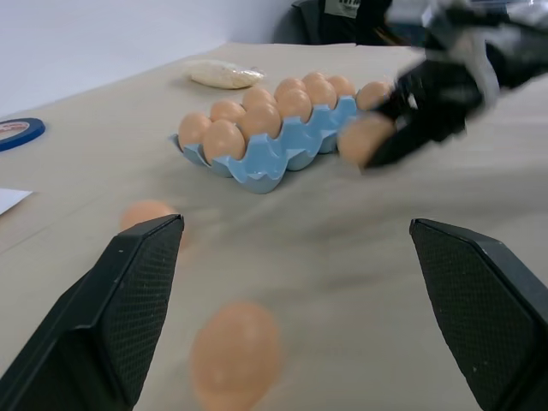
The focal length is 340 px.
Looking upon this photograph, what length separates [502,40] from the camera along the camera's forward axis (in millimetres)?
210

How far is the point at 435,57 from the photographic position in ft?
0.78

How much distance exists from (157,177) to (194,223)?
3.94 inches

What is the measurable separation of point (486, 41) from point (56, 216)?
0.35m

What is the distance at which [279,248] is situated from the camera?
234mm

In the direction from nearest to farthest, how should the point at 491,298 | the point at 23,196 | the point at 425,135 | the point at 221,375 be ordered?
the point at 491,298, the point at 221,375, the point at 425,135, the point at 23,196

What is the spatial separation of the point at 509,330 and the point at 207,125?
0.32 meters

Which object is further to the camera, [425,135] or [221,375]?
[425,135]

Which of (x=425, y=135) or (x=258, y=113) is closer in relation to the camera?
(x=425, y=135)

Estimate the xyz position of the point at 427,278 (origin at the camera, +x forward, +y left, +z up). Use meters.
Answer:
(0.093, -0.043, -0.020)

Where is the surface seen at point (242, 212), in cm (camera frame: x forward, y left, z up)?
(27.5, 2.4, -0.5)

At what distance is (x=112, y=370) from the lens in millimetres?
61

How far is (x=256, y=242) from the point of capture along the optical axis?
24.2 cm

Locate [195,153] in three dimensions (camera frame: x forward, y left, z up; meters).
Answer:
(0.329, 0.074, 0.051)

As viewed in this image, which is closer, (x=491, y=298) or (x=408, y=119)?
(x=491, y=298)

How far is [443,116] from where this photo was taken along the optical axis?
0.24 m

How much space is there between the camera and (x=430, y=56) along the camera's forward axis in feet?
0.80

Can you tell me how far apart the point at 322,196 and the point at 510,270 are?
0.22 metres

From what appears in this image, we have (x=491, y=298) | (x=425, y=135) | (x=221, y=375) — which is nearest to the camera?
(x=491, y=298)

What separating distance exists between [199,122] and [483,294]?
311mm

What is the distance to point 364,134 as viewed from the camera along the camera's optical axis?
26.1 cm

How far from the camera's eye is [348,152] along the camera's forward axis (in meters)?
0.27

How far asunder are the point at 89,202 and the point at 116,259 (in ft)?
0.92
